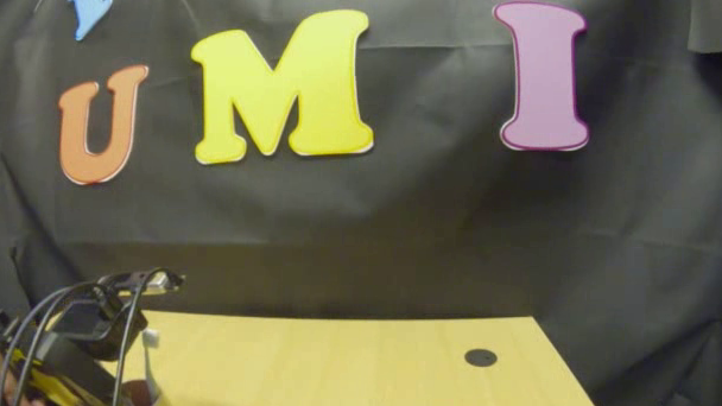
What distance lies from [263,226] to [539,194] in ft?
1.643

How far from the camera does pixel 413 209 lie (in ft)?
2.126

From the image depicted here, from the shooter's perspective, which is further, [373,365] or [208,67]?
[208,67]

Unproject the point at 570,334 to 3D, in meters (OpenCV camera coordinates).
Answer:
(0.409, 0.273, 0.616)

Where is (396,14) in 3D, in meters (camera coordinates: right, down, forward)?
(0.057, -0.392, 0.611)

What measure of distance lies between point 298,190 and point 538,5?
589mm

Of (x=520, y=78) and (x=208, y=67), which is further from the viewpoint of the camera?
(x=208, y=67)

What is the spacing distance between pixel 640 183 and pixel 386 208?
18.29 inches

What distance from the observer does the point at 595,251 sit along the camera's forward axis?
22.96 inches

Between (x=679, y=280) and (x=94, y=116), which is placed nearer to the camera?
(x=679, y=280)

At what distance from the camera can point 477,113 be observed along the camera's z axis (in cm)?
59.8

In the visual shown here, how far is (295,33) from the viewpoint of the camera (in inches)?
25.60

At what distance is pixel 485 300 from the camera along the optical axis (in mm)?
652

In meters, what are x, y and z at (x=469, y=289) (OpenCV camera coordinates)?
(0.198, 0.174, 0.655)

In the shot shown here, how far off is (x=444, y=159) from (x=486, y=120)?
0.104 meters

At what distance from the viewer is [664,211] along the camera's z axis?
0.530 meters

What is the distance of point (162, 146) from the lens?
2.336 ft

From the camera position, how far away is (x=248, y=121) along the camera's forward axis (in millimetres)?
691

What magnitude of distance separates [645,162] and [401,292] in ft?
1.748

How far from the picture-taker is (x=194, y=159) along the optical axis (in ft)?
2.323

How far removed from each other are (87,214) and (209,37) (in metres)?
0.535
